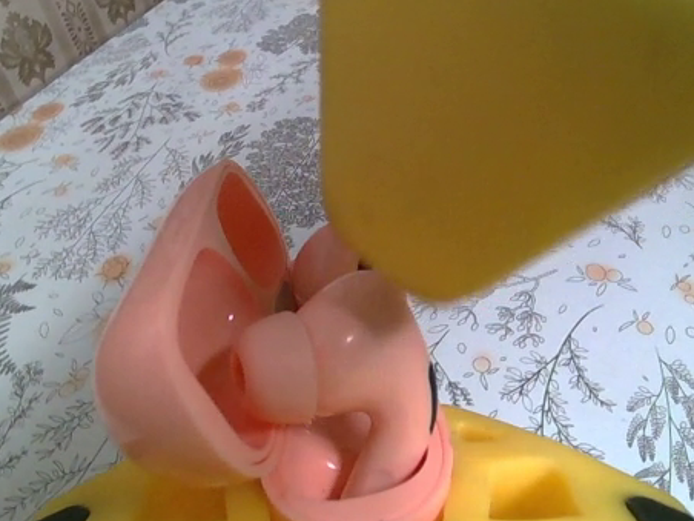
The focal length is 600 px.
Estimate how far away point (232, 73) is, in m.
0.562
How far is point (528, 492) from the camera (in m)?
0.068
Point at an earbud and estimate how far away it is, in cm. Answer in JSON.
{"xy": [343, 354], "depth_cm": 5.9}
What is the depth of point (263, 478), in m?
0.061
